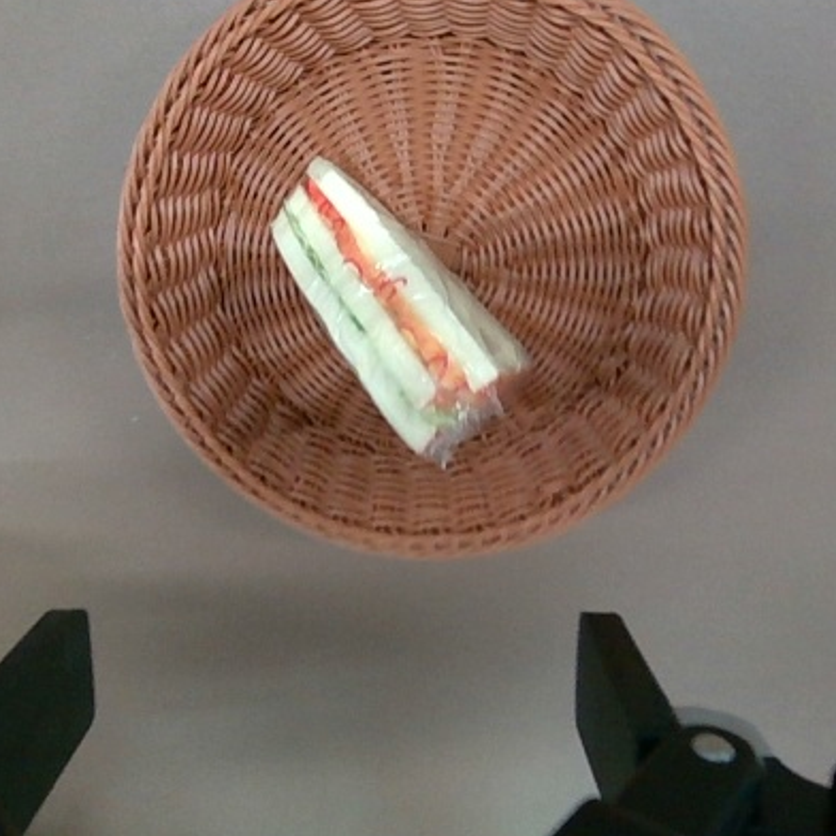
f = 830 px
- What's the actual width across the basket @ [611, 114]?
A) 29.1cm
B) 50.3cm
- A)
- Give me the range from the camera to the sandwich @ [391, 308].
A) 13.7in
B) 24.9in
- A)
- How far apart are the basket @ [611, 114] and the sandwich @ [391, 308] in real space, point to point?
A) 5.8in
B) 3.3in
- A)
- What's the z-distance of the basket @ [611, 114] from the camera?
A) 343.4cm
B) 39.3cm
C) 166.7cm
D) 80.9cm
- B)
